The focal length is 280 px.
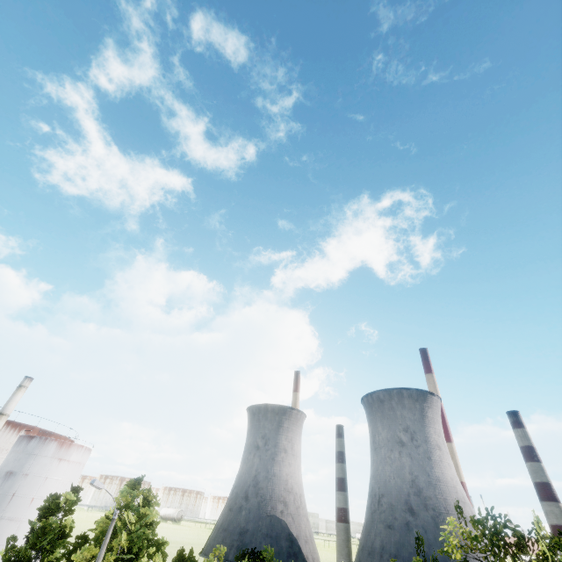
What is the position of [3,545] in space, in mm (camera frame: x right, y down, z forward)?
(-42488, 40602, 43094)

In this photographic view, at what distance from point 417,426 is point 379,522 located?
999 inches

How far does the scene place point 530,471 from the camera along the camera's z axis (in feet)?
222

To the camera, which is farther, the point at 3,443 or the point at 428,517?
the point at 3,443

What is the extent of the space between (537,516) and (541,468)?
276 feet

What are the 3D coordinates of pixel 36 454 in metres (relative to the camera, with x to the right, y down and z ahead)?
(-43.52, 30.86, 50.00)

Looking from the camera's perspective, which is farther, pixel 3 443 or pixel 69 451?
pixel 3 443

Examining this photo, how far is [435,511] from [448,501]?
4.38 meters

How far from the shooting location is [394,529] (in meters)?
64.8

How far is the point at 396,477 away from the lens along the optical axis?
72.6 m

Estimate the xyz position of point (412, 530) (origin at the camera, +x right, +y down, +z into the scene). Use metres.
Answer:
(29.46, 56.07, 63.06)

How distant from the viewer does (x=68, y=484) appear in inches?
2039

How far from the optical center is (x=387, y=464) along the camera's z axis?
75938 mm

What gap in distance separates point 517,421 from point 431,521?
115 ft

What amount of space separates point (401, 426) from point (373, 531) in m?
25.6

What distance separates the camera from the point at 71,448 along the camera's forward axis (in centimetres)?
5319

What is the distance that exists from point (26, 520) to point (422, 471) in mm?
82142

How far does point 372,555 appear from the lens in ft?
211

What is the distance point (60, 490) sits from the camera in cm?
5031

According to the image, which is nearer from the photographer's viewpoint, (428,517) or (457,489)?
(428,517)

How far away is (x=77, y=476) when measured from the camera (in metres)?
54.2

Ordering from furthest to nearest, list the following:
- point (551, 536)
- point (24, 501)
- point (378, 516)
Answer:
point (378, 516), point (24, 501), point (551, 536)

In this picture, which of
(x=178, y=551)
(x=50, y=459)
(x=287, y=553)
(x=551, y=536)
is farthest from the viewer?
(x=287, y=553)
